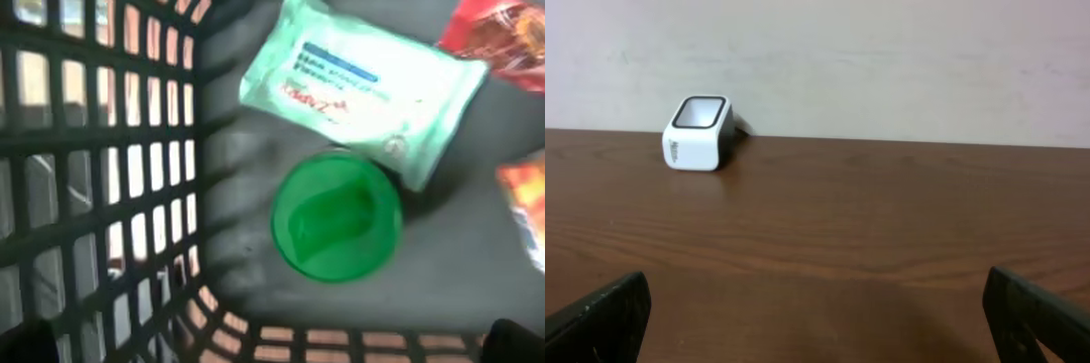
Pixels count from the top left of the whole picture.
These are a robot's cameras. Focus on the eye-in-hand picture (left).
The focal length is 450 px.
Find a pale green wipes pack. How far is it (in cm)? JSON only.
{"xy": [359, 76], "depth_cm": 26.6}
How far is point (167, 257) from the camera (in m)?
0.260
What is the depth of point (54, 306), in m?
0.167
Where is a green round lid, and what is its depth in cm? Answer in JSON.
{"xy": [337, 217], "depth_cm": 22.2}
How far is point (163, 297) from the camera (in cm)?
25.4
